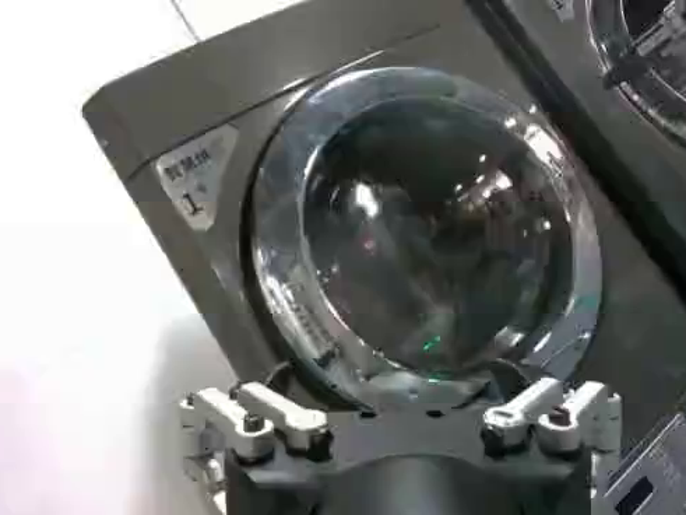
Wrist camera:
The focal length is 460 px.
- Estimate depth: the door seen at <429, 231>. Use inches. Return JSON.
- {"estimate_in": 29.1}
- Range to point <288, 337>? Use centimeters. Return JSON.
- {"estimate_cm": 58.5}
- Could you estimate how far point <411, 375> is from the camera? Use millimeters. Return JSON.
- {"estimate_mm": 590}
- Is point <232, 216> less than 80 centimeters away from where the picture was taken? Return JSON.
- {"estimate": true}
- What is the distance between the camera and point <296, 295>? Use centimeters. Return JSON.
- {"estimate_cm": 60.1}
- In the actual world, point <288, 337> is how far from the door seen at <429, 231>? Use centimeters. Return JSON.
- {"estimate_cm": 29.5}
